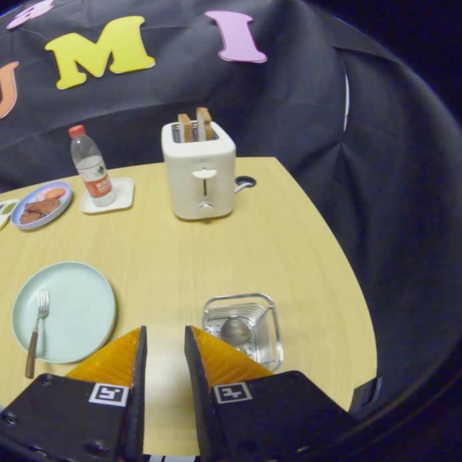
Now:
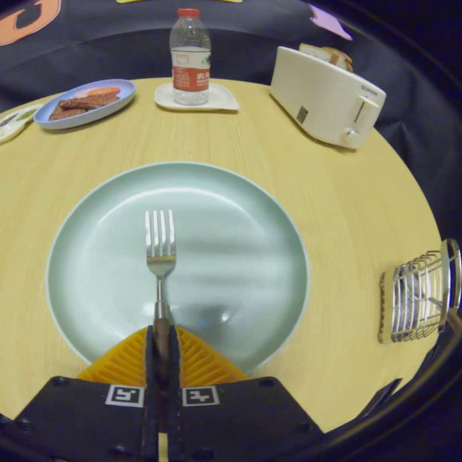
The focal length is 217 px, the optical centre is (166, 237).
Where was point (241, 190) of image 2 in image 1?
[96, 275]
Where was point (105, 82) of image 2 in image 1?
[56, 183]
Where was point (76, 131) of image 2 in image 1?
[36, 231]
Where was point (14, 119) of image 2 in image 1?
[0, 210]
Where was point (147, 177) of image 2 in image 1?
[56, 270]
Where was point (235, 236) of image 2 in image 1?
[90, 301]
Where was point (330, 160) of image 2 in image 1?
[186, 236]
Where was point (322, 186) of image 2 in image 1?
[169, 261]
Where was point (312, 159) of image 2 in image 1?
[172, 238]
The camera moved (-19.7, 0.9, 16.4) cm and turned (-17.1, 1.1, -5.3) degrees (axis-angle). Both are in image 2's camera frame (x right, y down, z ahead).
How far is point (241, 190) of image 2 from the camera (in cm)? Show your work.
Match in image 1: (96, 275)
Lens distortion: too large to triangulate
Depth ≈ 18.7 cm
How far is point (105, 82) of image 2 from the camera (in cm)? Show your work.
Match in image 1: (56, 183)
Lens distortion: too large to triangulate
Depth ≈ 35.2 cm
